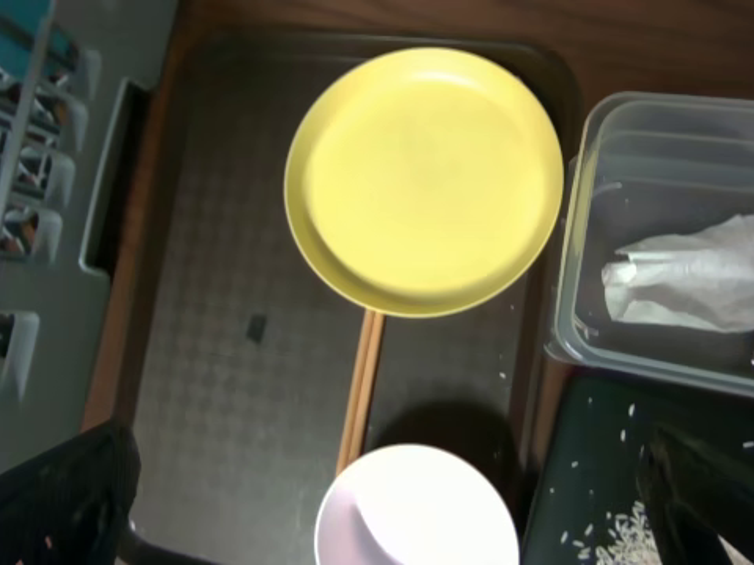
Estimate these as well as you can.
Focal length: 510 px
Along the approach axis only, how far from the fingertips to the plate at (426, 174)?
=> Close to 28.7 centimeters.
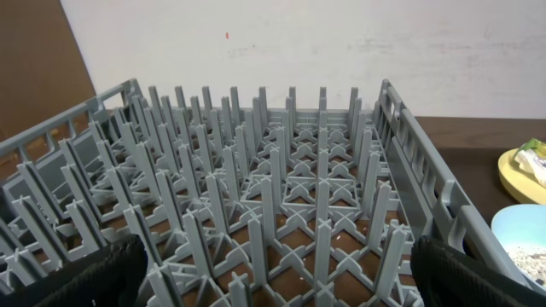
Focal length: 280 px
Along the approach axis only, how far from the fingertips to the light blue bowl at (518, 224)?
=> Close to 15.2 centimeters.
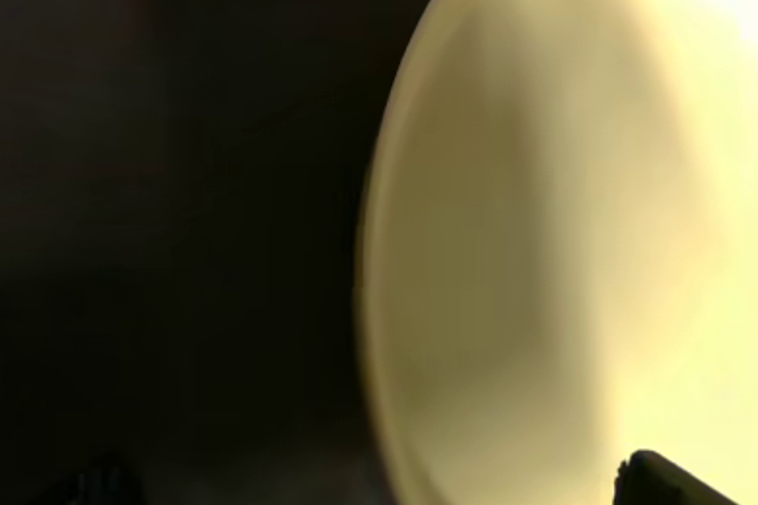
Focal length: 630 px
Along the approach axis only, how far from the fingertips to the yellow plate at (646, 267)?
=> Close to 7.4 centimeters.
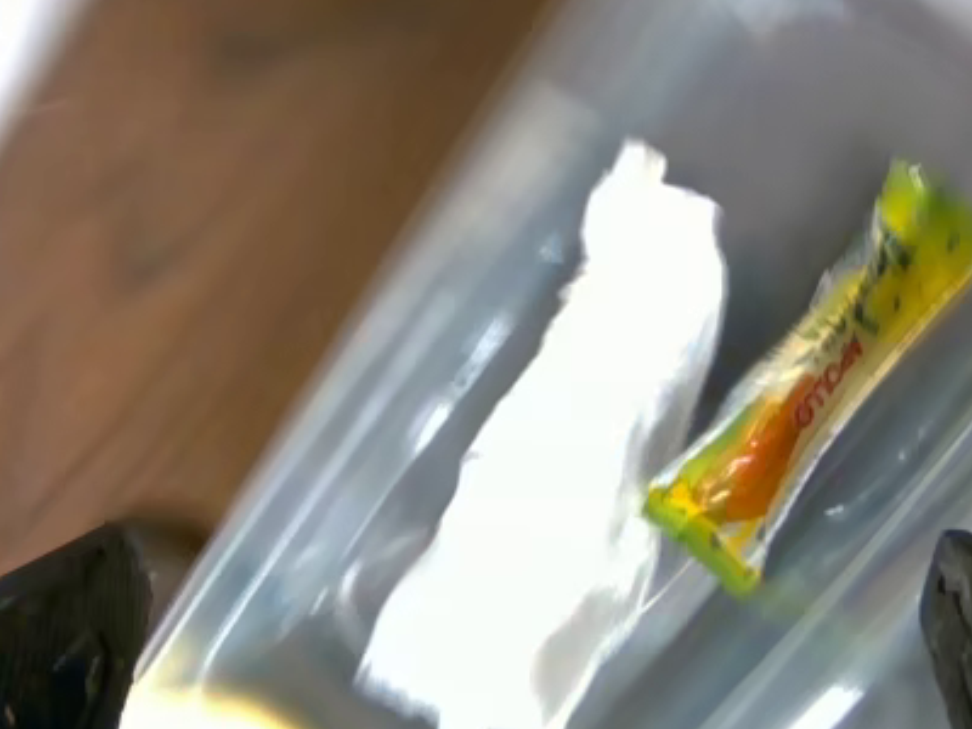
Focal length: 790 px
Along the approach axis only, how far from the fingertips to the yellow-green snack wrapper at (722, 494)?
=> Close to 12.8 centimeters.
